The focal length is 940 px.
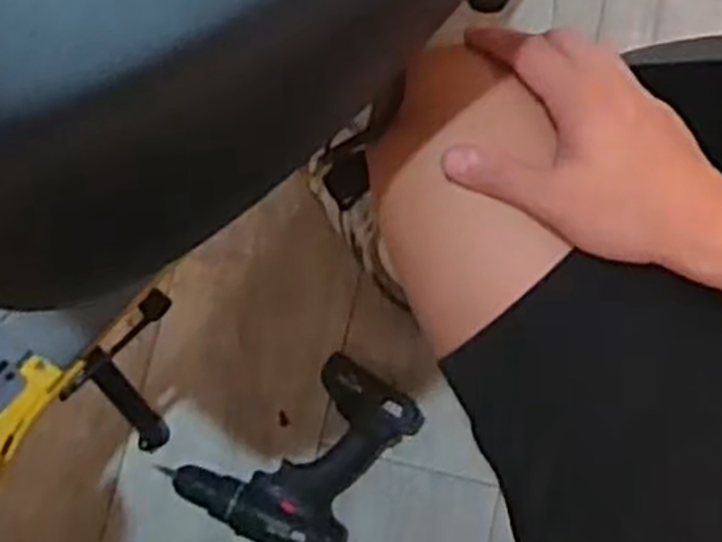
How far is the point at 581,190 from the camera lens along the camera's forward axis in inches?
17.59

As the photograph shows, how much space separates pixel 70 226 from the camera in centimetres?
41.0

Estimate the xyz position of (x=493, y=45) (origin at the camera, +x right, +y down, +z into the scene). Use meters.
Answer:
(0.069, -0.117, 0.485)

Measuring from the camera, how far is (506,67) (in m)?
0.48

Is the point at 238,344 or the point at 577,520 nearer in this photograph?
the point at 577,520

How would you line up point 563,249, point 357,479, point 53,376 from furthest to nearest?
point 357,479
point 53,376
point 563,249

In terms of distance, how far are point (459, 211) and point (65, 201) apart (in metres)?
0.19

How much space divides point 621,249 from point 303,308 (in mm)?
595

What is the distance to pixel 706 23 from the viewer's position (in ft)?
3.52

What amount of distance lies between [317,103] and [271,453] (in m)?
0.64

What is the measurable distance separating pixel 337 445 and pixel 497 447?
449 mm

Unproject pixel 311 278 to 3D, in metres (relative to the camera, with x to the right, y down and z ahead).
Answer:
(-0.053, 0.008, 1.007)

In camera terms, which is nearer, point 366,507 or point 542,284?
point 542,284

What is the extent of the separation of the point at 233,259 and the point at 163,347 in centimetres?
11.9

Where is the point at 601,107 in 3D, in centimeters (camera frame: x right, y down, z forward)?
(11.7, -7.9, 45.1)

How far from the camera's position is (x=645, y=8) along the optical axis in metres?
1.07

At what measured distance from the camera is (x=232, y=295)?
1.01 m

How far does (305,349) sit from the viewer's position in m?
1.01

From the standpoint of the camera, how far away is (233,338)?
1013mm

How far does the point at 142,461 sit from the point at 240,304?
0.624 ft

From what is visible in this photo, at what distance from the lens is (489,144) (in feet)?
1.51

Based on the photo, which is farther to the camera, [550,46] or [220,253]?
[220,253]

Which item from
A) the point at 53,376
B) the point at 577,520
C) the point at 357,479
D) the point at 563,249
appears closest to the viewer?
the point at 563,249
